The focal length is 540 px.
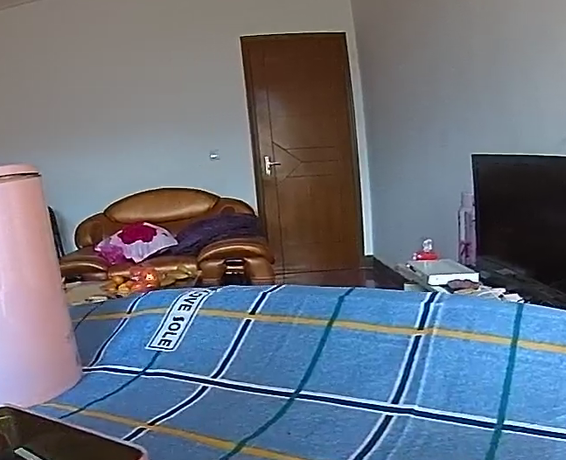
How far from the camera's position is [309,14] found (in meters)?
4.41

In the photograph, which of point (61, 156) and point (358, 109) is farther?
point (358, 109)

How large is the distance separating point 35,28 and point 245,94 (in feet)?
6.22

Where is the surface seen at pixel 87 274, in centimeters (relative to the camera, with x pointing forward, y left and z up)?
(339.1, 128.7, -25.9)

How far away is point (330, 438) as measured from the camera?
33.7 centimetres

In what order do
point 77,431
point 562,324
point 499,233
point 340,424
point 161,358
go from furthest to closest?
point 499,233
point 161,358
point 562,324
point 340,424
point 77,431

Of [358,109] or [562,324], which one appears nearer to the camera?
[562,324]

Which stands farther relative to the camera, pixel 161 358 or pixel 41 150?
pixel 41 150

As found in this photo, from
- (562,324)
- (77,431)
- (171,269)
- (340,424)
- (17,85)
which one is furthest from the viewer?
(17,85)

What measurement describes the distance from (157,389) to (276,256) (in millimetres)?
4148

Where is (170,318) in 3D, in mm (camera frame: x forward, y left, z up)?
(520, 112, -87)

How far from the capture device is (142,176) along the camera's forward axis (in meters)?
4.32

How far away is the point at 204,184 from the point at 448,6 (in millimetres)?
2516

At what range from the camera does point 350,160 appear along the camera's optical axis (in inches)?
181.44

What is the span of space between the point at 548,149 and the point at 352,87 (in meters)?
2.85

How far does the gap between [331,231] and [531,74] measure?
9.436 feet

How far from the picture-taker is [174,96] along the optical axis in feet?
14.14

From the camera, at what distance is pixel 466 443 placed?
31.4cm

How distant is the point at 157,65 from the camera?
4265 mm

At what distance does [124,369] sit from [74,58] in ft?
14.16

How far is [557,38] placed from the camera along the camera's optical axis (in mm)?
1673

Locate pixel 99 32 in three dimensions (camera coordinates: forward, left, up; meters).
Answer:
(4.176, 1.459, 1.750)

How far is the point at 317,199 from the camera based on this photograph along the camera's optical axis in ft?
15.09
